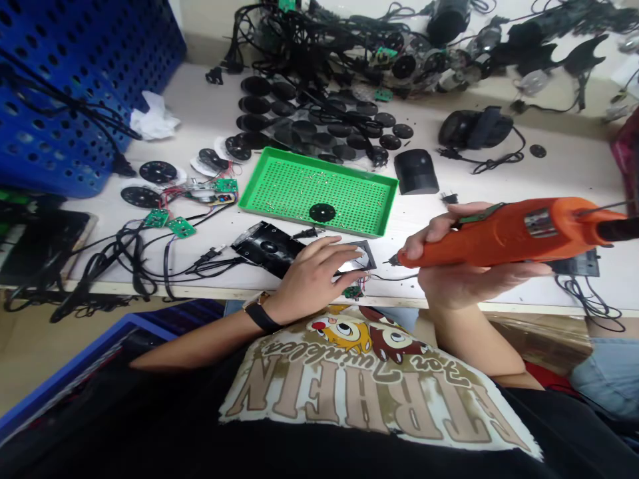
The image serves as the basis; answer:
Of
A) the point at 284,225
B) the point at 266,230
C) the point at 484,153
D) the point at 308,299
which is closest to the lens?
the point at 308,299

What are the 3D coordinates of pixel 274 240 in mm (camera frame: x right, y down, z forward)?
(-72, 3, 354)

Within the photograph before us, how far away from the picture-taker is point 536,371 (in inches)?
26.76

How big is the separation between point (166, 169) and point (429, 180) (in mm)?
436

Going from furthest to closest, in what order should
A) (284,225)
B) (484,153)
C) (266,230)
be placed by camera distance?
(484,153), (284,225), (266,230)

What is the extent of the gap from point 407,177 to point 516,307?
0.392m

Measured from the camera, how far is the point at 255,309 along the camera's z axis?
26.5 cm

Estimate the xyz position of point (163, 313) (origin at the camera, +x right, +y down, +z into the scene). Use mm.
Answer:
(-491, 313, 717)

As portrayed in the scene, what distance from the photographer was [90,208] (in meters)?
0.366

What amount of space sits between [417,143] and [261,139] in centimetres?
31.7

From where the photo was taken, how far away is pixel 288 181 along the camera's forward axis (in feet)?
1.273

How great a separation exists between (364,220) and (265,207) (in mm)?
176

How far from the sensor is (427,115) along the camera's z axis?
1.501 feet

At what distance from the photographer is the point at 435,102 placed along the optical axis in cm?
46.7

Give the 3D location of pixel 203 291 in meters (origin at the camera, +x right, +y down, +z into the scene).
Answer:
(-0.179, 0.107, 0.347)

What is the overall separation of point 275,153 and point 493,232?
1.193 ft

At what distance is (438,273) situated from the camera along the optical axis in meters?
0.192

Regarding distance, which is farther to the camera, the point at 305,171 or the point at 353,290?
the point at 305,171

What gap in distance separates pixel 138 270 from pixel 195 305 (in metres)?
0.677

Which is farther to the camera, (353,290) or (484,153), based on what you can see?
(484,153)

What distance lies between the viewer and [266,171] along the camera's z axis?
389 millimetres

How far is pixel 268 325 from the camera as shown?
0.259 meters
